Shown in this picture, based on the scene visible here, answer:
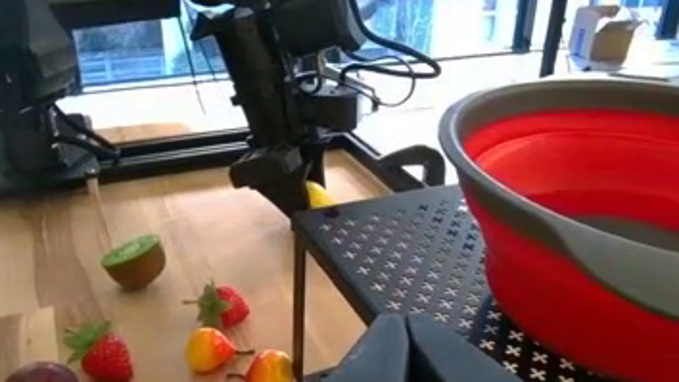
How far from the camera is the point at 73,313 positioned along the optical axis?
0.494 m

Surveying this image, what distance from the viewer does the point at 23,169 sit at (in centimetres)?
67.9

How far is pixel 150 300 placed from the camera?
0.512 meters

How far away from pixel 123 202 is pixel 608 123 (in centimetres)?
50.6

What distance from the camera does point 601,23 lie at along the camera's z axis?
13.548 ft

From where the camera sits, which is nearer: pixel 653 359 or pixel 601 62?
pixel 653 359

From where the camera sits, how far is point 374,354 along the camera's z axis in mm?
85

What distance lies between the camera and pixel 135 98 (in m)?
3.434

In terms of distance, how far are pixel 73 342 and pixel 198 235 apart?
0.648ft

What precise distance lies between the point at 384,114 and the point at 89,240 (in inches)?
119.52

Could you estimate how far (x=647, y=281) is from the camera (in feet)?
0.551

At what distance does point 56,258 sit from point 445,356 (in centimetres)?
55.5

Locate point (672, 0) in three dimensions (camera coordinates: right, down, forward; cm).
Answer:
(255.4, -145.1, 478.4)

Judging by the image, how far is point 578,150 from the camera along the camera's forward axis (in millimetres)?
338

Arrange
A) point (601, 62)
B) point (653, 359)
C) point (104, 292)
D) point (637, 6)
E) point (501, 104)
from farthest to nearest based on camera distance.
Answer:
point (637, 6)
point (601, 62)
point (104, 292)
point (501, 104)
point (653, 359)

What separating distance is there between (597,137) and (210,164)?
1.686 ft

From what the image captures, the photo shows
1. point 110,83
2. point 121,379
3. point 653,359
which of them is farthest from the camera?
point 110,83

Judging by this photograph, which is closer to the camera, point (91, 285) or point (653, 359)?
point (653, 359)

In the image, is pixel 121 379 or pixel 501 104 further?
pixel 121 379

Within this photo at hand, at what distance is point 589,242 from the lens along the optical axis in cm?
18.2

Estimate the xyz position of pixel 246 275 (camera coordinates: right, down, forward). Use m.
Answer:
(-0.082, 0.075, 0.550)

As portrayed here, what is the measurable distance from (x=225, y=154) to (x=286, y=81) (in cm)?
22.5

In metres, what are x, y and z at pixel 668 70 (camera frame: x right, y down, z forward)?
(2.331, -0.851, 4.393)
